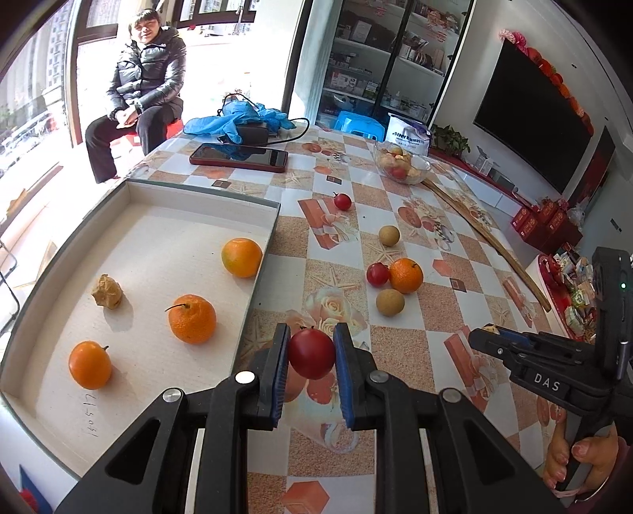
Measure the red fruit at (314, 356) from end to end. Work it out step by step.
True size ≈ 2.3 cm
Endpoints: (293, 335), (329, 371)
Size in the image = √((329 − 293)² + (371 − 335)²) = 51 px
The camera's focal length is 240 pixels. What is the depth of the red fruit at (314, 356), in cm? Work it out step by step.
Depth = focal length × true size / size in the image = 240 × 2.3 / 51 = 10.8 cm
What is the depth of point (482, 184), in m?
1.79
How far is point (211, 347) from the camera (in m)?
0.17
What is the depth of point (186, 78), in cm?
100.1
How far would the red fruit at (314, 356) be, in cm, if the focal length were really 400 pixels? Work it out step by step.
Depth = focal length × true size / size in the image = 400 × 2.3 / 51 = 18.0 cm
